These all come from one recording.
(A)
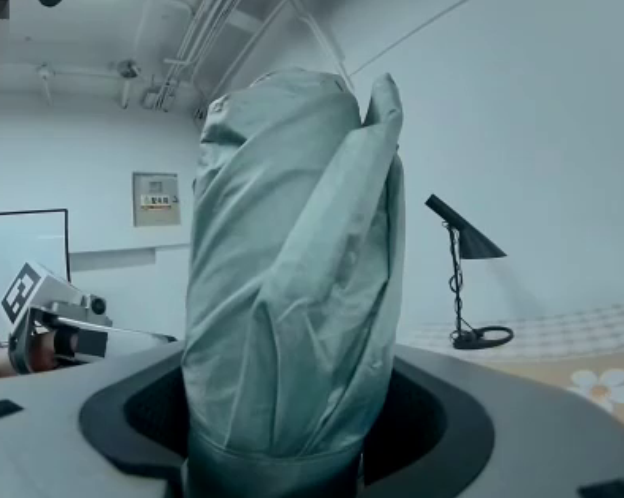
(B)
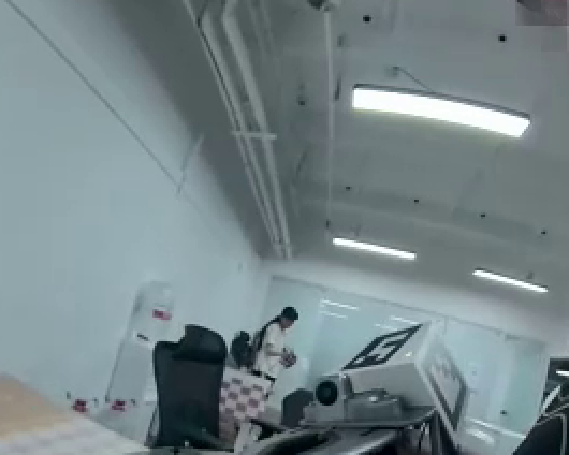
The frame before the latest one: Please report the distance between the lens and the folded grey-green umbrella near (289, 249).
It's about 75mm away.

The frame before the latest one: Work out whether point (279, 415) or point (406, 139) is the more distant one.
Point (406, 139), I'd say.

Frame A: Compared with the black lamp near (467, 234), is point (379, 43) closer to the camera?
no

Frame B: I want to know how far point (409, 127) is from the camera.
Estimated at 3742mm.

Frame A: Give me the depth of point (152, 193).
1940mm, roughly.

